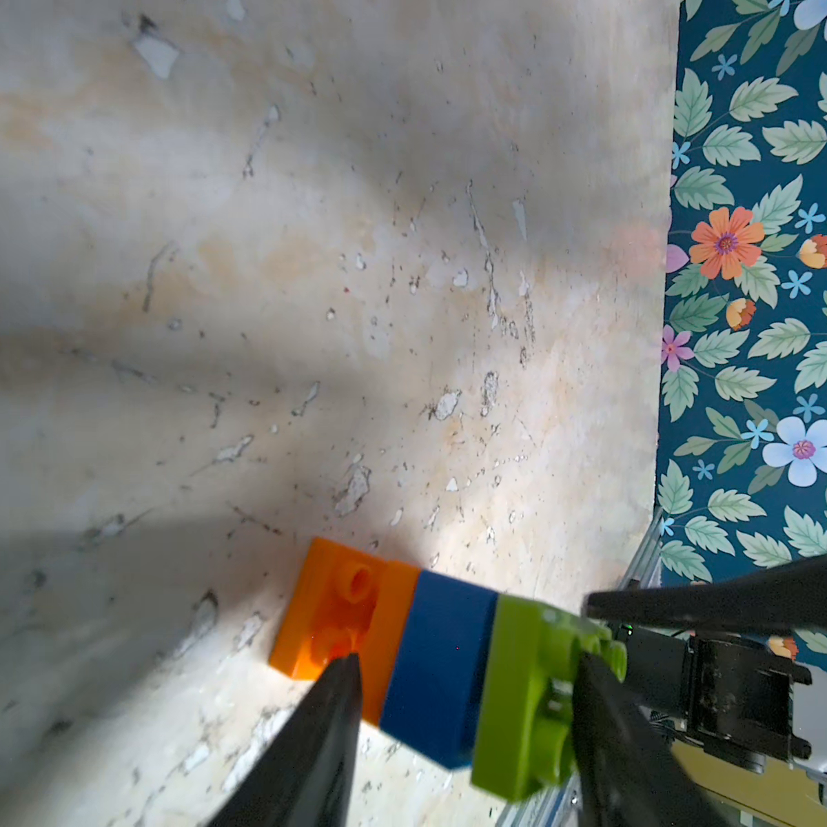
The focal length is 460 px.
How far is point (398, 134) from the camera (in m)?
0.145
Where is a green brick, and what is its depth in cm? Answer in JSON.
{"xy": [524, 759], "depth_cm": 8.5}
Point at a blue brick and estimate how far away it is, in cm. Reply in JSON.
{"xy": [432, 704], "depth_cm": 9.4}
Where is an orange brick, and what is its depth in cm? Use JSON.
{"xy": [349, 607], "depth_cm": 11.6}
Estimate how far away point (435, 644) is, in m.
0.098
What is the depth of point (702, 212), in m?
0.637
